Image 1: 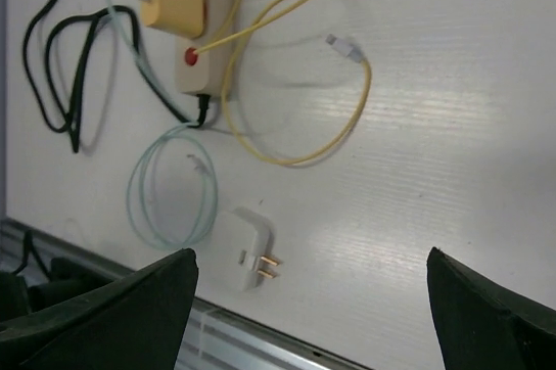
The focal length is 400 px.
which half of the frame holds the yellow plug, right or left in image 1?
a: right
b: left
b
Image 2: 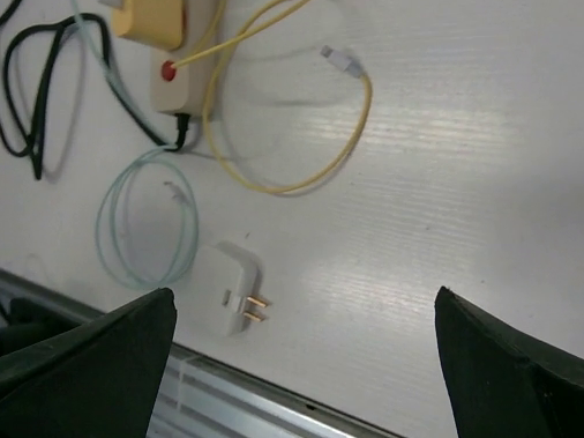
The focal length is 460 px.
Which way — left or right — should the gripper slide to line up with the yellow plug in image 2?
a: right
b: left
b
